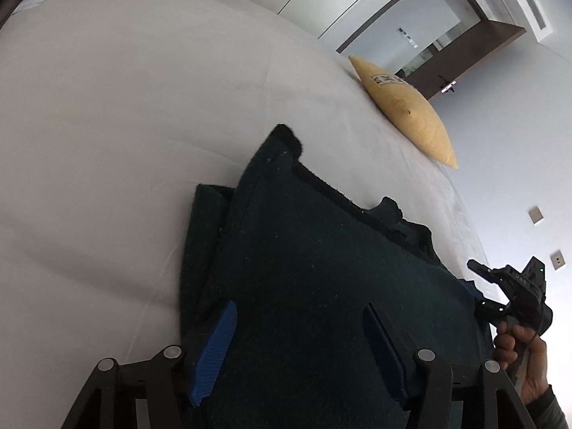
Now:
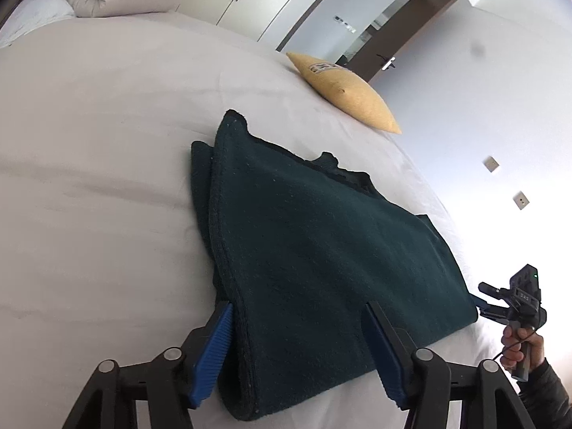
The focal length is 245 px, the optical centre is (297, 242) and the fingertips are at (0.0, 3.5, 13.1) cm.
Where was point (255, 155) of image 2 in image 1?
[294, 206]
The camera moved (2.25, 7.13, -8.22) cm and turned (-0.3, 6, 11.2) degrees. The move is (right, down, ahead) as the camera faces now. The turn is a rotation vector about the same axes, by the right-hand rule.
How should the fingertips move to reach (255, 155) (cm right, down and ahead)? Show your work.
Same point in image 1: (294, 206)
Lens distortion: too large to triangulate
Depth ~ 25.2 cm
Right of the camera ~ -4.5 cm
Down from the camera ~ -9.4 cm
From the fingertips = (right, down, depth) - fingertips = (-4.5, -9.4, 25.2) - (0.0, 3.5, 13.1) = (-4.5, -12.9, 12.1) cm
Between the fingers? no
